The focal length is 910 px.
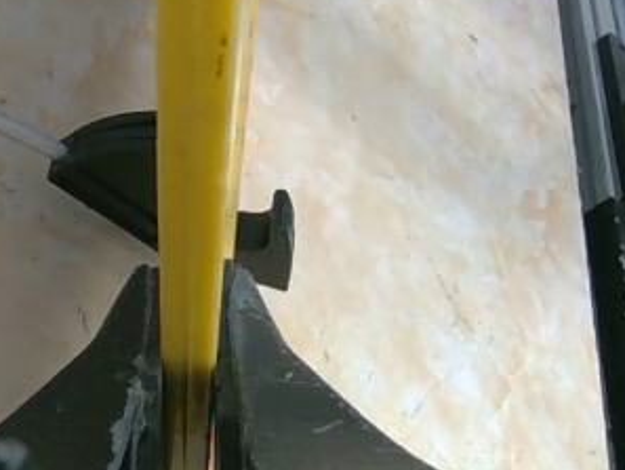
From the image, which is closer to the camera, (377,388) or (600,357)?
(377,388)

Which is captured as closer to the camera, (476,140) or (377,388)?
(377,388)

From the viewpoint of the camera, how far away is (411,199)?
37.6 centimetres

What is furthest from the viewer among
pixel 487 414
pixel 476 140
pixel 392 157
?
pixel 476 140

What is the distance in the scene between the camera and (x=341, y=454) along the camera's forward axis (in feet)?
0.26

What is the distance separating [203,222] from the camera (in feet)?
0.29

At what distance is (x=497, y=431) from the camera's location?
0.34 meters

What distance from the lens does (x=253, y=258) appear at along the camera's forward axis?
9.79 inches

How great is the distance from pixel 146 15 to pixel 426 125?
15.7cm

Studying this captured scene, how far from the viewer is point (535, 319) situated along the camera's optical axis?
40.1 cm

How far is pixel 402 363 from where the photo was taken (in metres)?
0.32

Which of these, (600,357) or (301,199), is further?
(600,357)

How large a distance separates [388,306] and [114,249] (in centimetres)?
11.6

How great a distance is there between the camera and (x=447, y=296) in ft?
1.18

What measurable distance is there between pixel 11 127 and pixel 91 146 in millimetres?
28

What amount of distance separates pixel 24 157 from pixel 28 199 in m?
0.01

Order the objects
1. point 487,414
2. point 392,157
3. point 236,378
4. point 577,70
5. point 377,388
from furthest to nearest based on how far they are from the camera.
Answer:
point 577,70 → point 392,157 → point 487,414 → point 377,388 → point 236,378

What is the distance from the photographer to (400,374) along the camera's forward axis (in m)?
0.32

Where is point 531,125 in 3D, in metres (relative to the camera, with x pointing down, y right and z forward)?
(-0.059, 0.115, 0.503)

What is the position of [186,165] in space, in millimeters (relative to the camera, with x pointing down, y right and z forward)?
(-6, -12, 82)

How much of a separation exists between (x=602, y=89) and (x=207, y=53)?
558 mm

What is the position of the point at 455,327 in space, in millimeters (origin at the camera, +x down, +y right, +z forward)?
(34, 52, 354)

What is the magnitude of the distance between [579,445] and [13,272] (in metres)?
0.25
